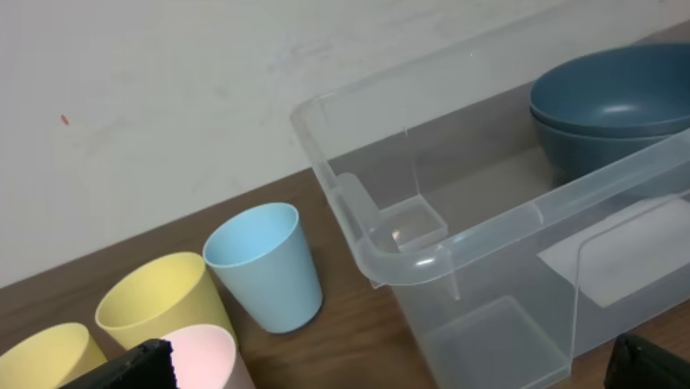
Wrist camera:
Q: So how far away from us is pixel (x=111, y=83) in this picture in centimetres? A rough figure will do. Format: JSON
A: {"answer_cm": 54}
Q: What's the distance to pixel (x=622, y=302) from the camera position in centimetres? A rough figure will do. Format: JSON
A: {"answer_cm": 24}
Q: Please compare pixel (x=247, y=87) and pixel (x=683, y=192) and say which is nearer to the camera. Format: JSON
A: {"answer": "pixel (x=683, y=192)"}
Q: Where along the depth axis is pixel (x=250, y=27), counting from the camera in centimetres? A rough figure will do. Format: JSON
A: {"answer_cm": 54}
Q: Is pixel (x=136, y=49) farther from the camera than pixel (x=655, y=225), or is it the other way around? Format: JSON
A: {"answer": "pixel (x=136, y=49)"}
